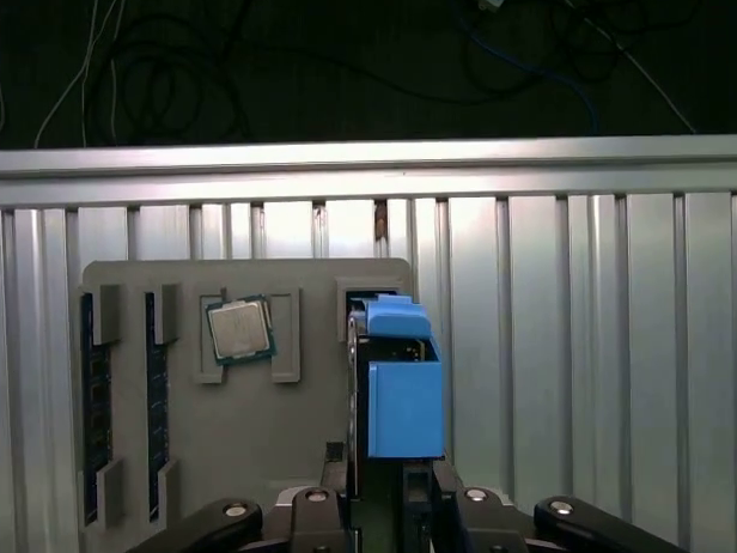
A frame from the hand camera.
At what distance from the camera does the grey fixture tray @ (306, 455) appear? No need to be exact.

approx. 0.30 meters

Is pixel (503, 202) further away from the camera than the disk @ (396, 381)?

yes

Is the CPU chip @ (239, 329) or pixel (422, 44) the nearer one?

the CPU chip @ (239, 329)

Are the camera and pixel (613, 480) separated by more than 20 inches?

no

